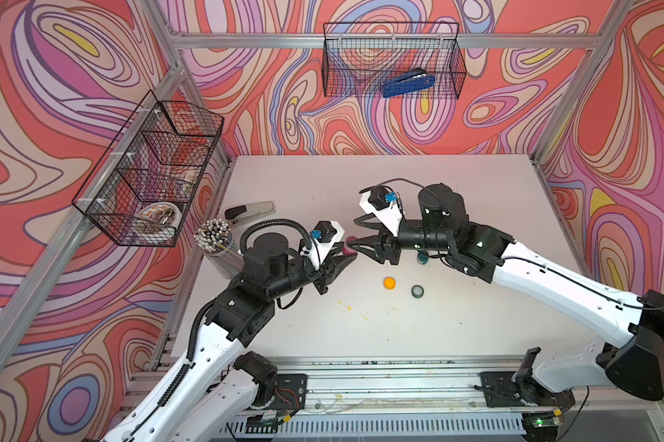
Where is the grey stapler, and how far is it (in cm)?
(258, 208), 105.8 cm
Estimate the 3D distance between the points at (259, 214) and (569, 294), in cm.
87.4
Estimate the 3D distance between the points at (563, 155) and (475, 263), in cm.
81.5
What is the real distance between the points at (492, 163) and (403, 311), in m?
0.68
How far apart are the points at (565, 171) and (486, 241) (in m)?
0.76
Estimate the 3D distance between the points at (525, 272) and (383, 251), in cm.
22.8
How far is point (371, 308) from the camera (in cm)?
87.4
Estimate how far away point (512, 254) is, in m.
0.50
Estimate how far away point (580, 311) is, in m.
0.44
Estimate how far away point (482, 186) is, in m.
1.14
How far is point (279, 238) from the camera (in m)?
0.56
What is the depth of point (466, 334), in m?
0.84
